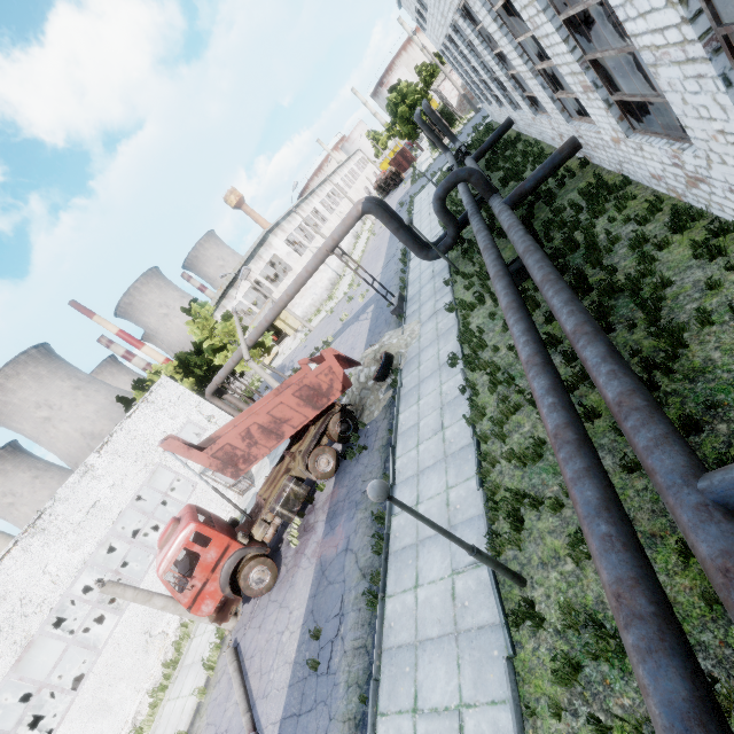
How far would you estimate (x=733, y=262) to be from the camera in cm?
677

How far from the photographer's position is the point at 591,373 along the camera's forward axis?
20.5 feet

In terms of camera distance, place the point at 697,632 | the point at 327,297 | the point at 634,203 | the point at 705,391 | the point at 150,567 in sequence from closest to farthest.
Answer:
the point at 697,632, the point at 705,391, the point at 634,203, the point at 150,567, the point at 327,297

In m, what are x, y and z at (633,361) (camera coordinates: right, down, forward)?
(5.19, -0.10, 7.14)

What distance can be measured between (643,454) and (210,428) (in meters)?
23.3

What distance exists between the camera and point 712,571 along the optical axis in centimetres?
363

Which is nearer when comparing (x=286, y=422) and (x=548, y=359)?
(x=548, y=359)

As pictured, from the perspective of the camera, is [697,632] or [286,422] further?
[286,422]

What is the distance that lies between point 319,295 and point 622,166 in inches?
1409

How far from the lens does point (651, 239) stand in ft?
26.7

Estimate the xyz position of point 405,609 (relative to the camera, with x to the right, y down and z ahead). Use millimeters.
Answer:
(818, 5166, 7816)

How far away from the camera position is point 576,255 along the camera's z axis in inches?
420

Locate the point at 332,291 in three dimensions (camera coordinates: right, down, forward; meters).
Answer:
(-4.14, -8.89, 43.44)

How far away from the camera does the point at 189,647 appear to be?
1516cm

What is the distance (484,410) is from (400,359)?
21.6ft

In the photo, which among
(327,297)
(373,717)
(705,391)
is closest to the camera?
(705,391)

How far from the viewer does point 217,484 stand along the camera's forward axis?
21.7 meters

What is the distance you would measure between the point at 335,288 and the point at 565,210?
3245 cm

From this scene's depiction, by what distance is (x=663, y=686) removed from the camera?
3.38 meters

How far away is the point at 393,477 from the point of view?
10977mm

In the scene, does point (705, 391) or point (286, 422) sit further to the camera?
point (286, 422)

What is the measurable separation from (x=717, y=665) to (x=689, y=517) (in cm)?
172

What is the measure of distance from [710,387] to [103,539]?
22.0 m
